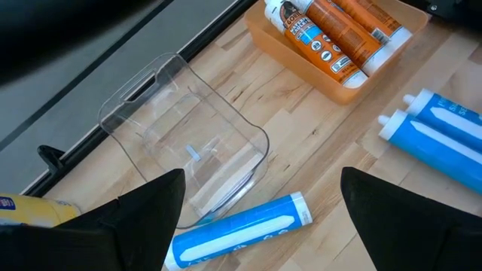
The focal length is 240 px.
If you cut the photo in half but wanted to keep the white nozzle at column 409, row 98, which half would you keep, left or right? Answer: right
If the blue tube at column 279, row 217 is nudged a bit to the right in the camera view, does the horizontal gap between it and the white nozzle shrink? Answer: yes
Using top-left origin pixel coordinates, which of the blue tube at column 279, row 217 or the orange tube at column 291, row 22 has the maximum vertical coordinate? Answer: the blue tube
